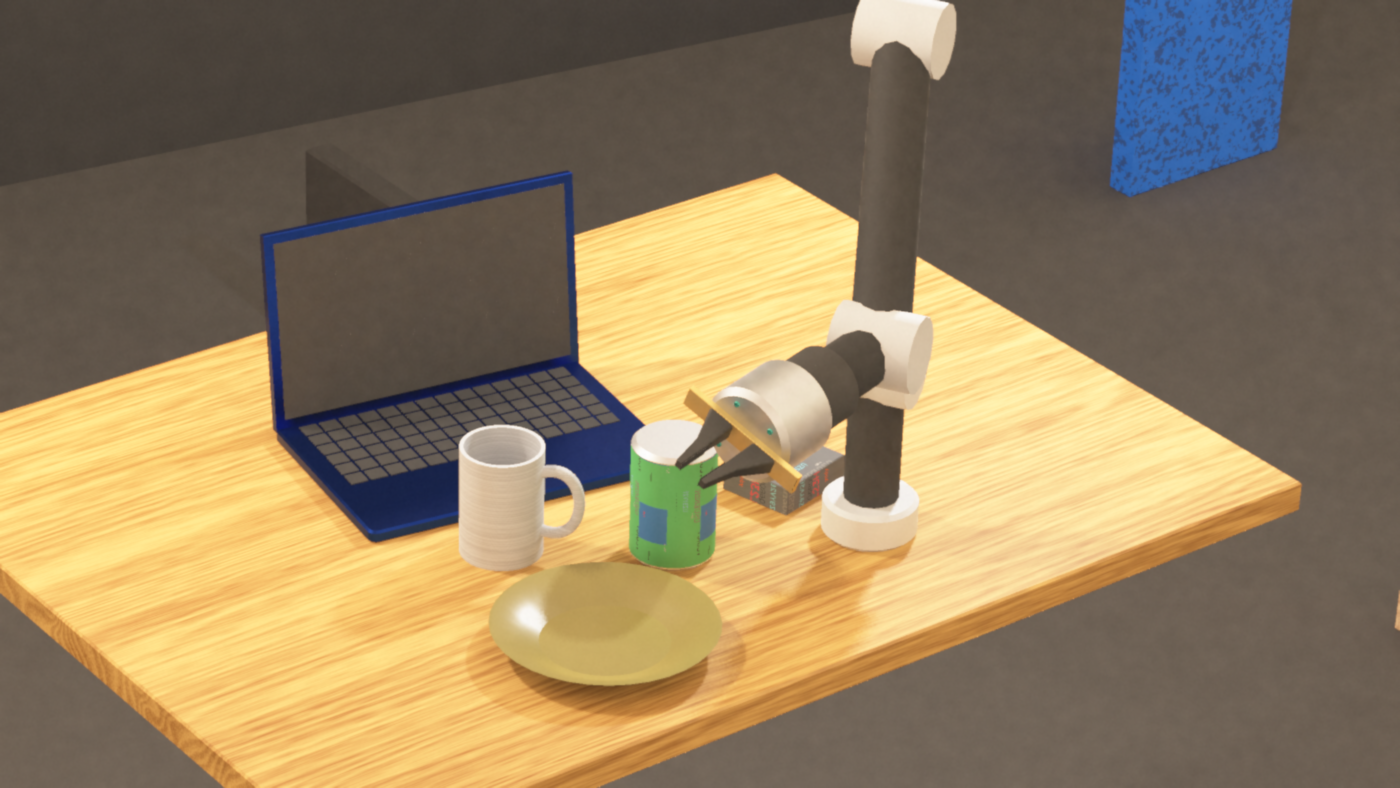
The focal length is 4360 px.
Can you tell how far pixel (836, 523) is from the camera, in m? Pixel (836, 523) has a depth from the camera of 3.73 m.
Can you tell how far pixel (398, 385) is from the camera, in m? Pixel (398, 385) has a depth from the camera of 3.91 m.
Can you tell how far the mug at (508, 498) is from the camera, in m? The mug at (508, 498) has a depth from the camera of 3.66 m.
